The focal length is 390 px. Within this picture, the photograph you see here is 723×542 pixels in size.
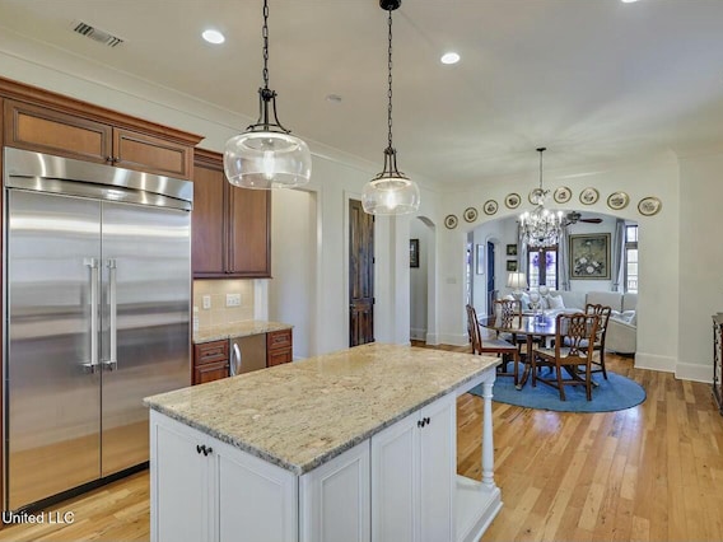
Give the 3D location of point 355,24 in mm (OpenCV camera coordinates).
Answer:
(-33, -1532, 2442)

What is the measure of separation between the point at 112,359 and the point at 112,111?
1643mm

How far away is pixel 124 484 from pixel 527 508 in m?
2.65

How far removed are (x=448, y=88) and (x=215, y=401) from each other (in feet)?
9.79

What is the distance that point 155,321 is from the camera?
2842 millimetres

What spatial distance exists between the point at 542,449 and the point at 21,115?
4247 millimetres

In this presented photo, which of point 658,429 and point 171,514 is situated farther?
point 658,429

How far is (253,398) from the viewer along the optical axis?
1690 millimetres

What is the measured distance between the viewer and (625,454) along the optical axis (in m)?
3.03

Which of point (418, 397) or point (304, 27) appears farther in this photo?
point (304, 27)

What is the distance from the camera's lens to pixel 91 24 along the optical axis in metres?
2.46

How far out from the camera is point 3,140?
228 centimetres

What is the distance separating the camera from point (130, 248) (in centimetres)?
271

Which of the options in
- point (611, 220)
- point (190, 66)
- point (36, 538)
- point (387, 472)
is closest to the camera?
point (387, 472)

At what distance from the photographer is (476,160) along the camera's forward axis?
562 centimetres

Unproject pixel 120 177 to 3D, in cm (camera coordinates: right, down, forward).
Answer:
(-161, -63, 268)

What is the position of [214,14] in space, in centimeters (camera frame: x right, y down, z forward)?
(-87, -152, 234)

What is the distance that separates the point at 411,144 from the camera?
191 inches

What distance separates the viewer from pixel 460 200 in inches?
283

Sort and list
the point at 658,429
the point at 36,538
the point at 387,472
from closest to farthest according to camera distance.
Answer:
the point at 387,472
the point at 36,538
the point at 658,429

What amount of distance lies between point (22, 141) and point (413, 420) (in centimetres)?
268

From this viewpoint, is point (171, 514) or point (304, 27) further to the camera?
point (304, 27)

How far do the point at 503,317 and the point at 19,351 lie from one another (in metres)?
5.02
